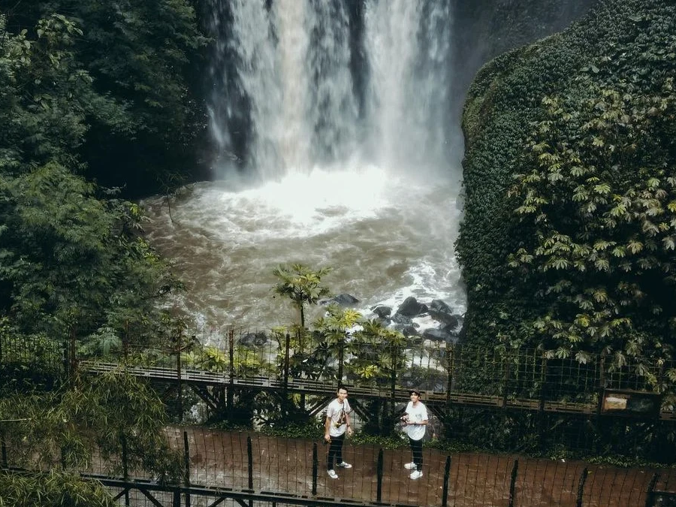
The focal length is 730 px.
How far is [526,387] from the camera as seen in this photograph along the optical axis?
1142 centimetres

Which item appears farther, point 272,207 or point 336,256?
point 272,207

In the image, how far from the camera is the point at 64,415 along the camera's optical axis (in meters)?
8.63

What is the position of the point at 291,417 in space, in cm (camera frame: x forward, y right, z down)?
(1143, -74, 257)

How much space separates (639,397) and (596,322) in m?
2.03

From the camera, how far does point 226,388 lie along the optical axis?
11.3m

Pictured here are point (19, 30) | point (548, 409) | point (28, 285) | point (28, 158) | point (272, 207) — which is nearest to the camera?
point (548, 409)

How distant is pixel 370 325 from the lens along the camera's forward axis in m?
11.6

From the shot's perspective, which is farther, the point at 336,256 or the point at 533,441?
the point at 336,256

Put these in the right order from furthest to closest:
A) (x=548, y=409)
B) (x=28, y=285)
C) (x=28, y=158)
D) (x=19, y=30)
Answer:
(x=19, y=30) > (x=28, y=158) > (x=28, y=285) > (x=548, y=409)

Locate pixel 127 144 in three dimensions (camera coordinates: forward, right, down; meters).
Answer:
(23.68, -6.82, -3.53)

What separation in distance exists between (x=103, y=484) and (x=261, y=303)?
390 inches

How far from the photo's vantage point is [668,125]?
14.3 metres

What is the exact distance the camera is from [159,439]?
9056 mm

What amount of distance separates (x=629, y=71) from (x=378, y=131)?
46.0ft

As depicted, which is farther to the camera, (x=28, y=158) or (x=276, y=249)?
(x=276, y=249)

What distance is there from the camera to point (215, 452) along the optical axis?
10719 millimetres

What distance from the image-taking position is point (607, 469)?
10.7 metres

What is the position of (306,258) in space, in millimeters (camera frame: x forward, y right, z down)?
(21180, -927, 153)

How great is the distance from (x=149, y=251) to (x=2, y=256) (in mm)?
4417

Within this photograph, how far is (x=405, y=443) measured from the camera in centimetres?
1107

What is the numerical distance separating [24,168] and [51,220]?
2867mm

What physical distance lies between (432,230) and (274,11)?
1027cm
